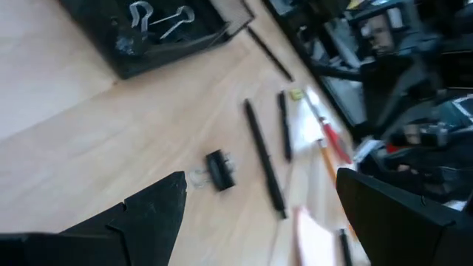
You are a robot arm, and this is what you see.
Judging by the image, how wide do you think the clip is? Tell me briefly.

That'd be about 16mm.

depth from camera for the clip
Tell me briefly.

Looks like 197mm.

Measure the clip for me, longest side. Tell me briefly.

About 32mm.

